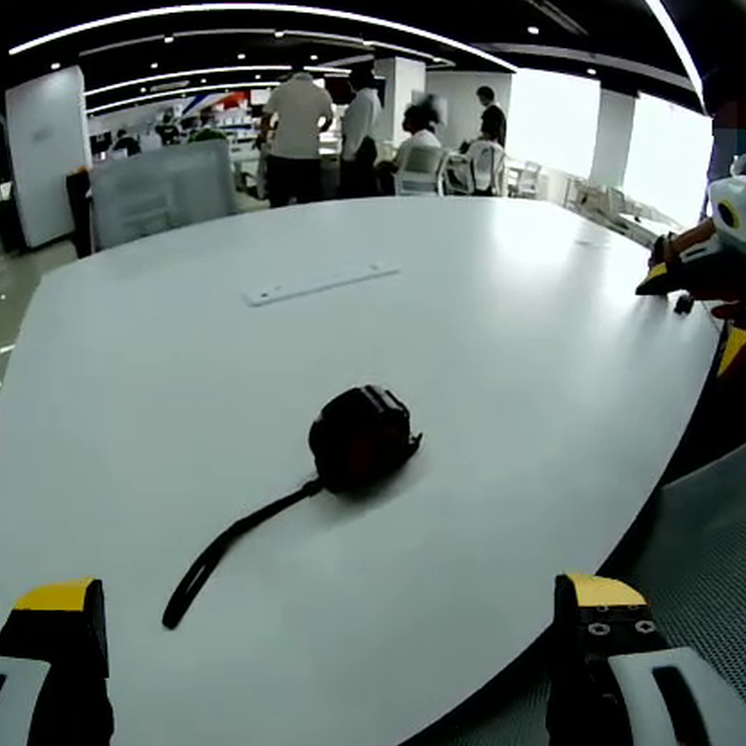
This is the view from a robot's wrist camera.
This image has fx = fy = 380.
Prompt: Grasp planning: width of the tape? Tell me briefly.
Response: Approximately 0.093 meters.

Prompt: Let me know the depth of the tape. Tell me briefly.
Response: Roughly 0.296 meters.

